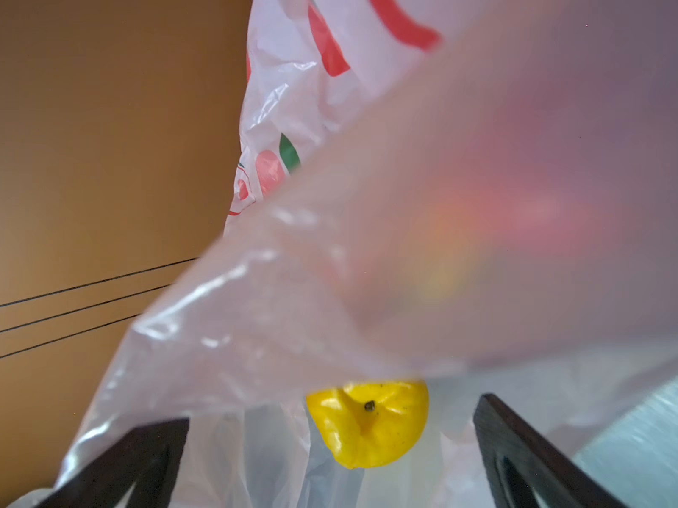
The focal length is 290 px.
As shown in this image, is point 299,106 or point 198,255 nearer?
point 299,106

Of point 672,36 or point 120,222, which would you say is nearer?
point 672,36

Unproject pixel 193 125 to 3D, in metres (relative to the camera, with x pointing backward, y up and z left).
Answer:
(-0.393, 0.169, 0.204)

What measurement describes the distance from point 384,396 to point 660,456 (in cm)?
11.5

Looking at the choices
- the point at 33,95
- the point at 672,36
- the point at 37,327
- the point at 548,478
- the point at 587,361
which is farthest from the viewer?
the point at 37,327

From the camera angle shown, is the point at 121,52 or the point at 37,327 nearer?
the point at 121,52

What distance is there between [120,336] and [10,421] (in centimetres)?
17.7

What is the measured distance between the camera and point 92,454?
119 mm

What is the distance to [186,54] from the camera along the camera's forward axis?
355 mm

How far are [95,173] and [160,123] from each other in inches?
3.96

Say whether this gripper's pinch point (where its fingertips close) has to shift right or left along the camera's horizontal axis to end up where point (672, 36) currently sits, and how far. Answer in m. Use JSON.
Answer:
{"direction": "right", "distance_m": 0.114}

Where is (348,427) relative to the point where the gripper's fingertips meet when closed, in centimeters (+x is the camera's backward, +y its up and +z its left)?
(-6.5, -4.2, -0.8)

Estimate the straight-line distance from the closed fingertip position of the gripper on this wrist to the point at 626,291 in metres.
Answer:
0.130

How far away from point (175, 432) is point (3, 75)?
0.413 m

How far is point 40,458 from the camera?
1.567 feet

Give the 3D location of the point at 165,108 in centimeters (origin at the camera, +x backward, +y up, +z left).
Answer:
(-36.6, 18.0, 22.8)

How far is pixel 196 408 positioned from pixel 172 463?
0.246 feet

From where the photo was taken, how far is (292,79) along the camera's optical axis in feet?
0.497

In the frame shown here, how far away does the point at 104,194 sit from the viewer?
0.369m

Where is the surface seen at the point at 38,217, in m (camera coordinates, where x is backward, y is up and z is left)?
(-0.342, 0.042, 0.368)

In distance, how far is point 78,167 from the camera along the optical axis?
0.343 metres

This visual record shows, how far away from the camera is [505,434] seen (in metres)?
0.082

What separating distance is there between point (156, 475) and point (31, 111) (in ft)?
1.354

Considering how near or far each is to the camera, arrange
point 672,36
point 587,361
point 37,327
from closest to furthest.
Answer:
point 672,36 < point 587,361 < point 37,327

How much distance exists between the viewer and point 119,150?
0.359 m

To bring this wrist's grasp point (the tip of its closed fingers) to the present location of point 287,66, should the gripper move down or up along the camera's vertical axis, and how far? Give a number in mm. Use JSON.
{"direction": "up", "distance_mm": 143}

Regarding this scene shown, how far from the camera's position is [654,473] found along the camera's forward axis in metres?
0.126
